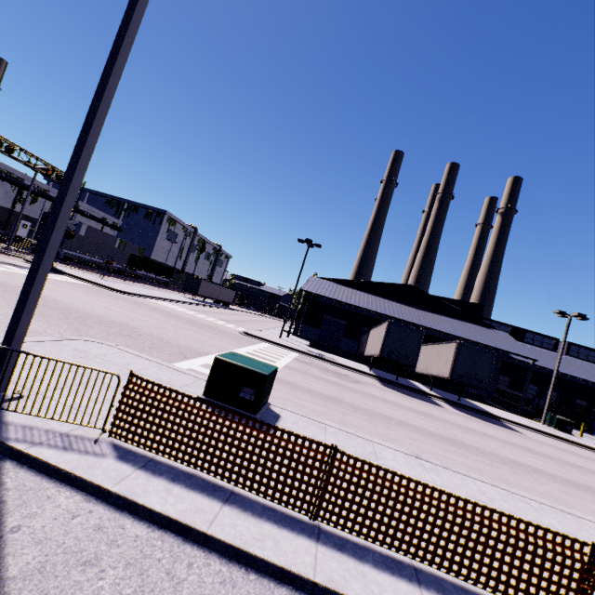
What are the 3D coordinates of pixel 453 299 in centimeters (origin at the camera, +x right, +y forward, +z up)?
(1909, 3647, -28)

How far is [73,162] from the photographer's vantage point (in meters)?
4.70

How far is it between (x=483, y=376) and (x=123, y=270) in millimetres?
49063

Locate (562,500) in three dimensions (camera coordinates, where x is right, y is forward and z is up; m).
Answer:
(7.83, 8.78, -6.00)

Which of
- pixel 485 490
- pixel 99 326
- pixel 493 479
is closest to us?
pixel 485 490

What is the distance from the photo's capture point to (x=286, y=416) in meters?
7.79

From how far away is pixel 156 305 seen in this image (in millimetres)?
26109

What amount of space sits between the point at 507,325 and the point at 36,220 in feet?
249

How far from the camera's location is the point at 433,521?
12.6 feet

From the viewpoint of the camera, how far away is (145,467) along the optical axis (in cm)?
405

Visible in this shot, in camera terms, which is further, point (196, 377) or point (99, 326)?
point (99, 326)

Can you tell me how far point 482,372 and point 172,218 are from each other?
2610 inches

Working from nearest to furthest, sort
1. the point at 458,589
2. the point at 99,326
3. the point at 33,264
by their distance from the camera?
the point at 458,589
the point at 33,264
the point at 99,326

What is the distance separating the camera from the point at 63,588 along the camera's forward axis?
2.46m

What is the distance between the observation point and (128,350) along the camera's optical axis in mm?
9047

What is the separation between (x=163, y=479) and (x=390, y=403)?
13.2 meters

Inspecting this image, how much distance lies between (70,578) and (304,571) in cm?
218

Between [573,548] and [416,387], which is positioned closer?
[573,548]

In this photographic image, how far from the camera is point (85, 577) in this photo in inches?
102

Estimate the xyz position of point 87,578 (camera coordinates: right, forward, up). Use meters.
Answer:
(-1.83, 2.59, -2.45)

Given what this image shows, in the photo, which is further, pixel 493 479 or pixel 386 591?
pixel 493 479

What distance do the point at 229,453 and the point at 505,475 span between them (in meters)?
9.79

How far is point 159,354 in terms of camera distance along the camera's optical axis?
10797 mm
